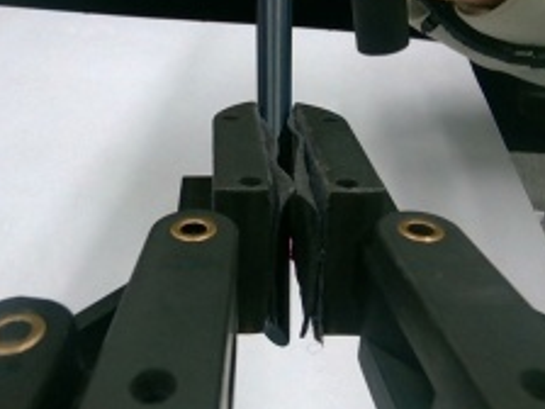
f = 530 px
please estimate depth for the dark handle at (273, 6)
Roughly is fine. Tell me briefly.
11 cm, roughly.
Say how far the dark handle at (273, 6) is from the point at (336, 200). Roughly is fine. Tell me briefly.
Around 5 cm, point to point.
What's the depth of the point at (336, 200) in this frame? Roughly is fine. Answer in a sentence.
It's about 8 cm away.
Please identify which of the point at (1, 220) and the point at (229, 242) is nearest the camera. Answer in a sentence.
The point at (229, 242) is in front.
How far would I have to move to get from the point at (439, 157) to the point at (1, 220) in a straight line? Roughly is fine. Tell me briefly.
Around 26 cm.
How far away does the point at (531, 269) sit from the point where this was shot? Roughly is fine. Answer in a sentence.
I'd say 27 cm.
